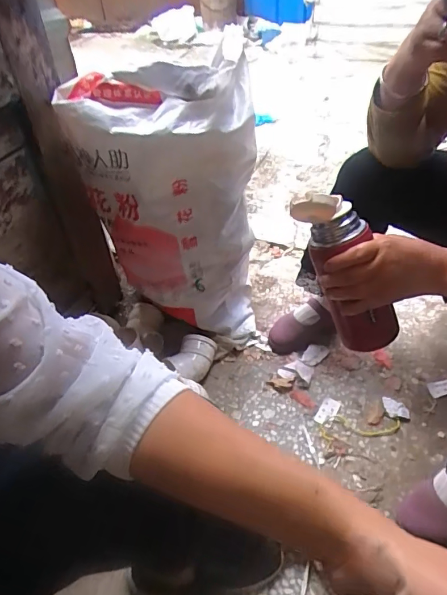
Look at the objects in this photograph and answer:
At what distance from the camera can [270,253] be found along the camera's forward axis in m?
1.262

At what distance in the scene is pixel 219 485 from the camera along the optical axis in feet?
0.905

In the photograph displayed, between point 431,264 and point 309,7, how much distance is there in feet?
7.714

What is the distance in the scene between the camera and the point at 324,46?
2446 millimetres

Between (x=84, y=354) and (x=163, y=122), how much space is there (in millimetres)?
505

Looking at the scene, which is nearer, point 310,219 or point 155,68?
point 310,219

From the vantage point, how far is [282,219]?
4.508 ft

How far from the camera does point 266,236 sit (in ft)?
4.387

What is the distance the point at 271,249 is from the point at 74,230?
60.4cm

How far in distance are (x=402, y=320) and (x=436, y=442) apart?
1.123 ft

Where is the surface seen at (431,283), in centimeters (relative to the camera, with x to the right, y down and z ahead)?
(23.7, -1.5, 48.6)

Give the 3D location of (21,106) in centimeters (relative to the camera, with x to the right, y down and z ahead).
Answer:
(-33.6, -31.7, 71.3)

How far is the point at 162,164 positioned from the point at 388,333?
452mm

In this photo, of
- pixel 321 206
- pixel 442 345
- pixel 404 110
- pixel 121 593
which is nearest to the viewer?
pixel 321 206

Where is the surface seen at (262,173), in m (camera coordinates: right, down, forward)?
(0.147, -0.465, 1.600)

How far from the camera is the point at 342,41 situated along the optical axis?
2.362m

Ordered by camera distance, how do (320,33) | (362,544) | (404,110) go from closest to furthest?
(362,544)
(404,110)
(320,33)

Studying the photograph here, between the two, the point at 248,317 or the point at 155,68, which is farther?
the point at 248,317

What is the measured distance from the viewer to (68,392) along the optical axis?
0.959 feet

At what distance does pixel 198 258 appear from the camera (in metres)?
0.859

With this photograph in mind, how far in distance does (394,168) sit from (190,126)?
35.5 cm

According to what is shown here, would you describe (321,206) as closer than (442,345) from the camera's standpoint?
Yes

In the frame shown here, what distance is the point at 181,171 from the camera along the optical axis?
0.736m
